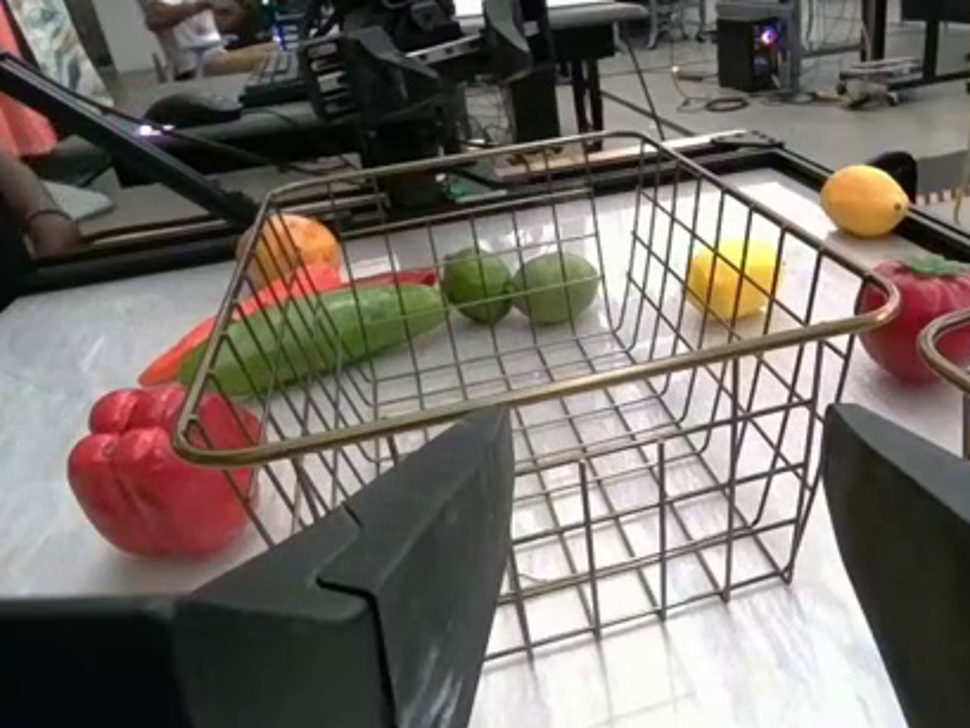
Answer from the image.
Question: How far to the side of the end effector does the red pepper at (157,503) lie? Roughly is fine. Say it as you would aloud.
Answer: Left nineteen centimetres.

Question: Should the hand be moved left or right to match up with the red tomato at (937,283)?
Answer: Right.

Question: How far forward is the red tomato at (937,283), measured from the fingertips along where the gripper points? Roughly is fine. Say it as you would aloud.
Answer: Twenty-seven centimetres.

